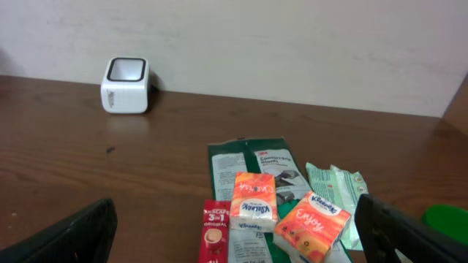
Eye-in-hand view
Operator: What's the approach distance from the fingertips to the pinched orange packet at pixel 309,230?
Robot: The pinched orange packet at pixel 309,230 is 0.10 m ahead.
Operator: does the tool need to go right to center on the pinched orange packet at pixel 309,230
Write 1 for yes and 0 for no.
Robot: 1
